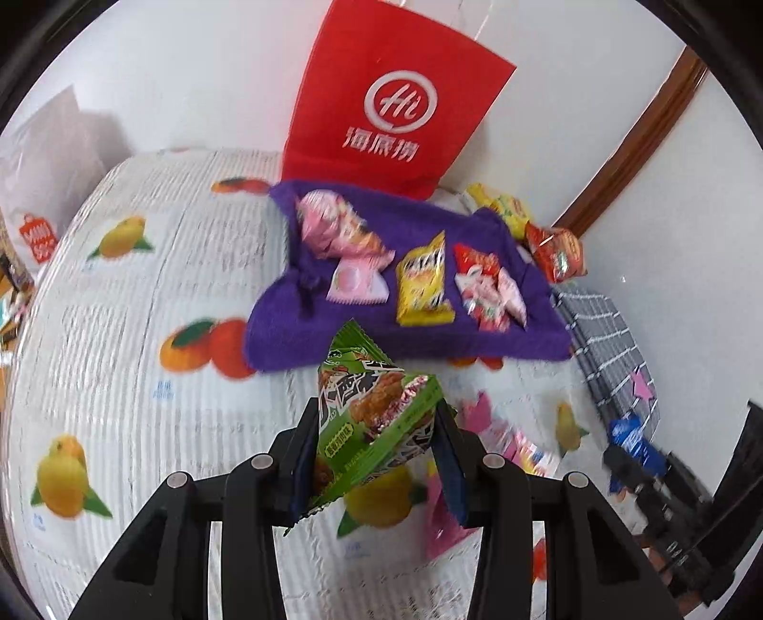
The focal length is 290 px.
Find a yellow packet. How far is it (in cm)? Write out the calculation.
Pixel: (422, 304)
Opposite edges: (398, 283), (444, 277)
Size in the image = sqrt((444 - 398)**2 + (283 - 277)**2) = 46 px
True size ~ 4.4 cm
Depth = focal length * true size / size in the image = 290 * 4.4 / 46 = 27.7 cm
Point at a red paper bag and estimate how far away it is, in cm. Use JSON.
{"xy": [396, 91], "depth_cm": 24.5}
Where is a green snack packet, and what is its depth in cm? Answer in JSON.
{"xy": [375, 408], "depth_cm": 8.8}
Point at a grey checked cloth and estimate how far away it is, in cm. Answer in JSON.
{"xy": [608, 354], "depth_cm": 37.0}
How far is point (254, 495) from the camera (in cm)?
6.0
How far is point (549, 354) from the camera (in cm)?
32.3
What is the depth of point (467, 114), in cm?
28.1
